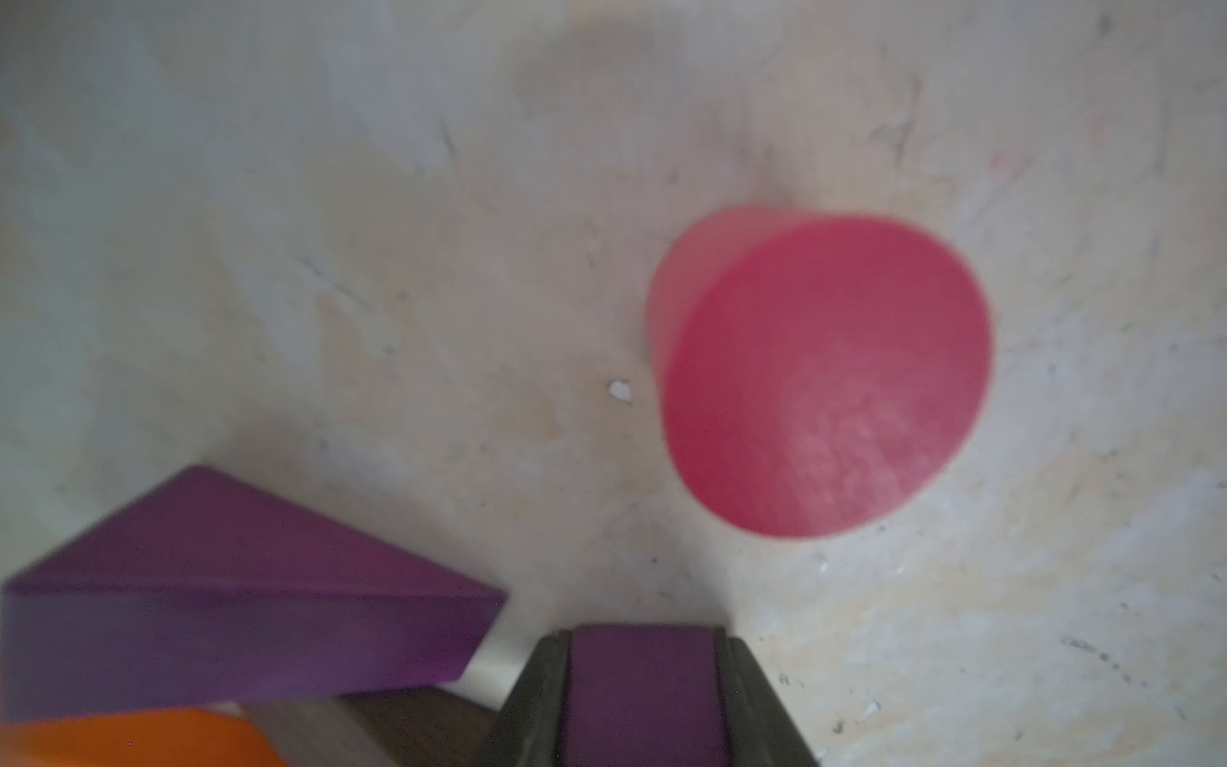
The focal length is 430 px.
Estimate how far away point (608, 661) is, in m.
0.082
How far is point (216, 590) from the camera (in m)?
0.060
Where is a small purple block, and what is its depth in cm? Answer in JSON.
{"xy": [215, 595], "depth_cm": 6.0}
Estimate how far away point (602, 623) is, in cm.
9.0
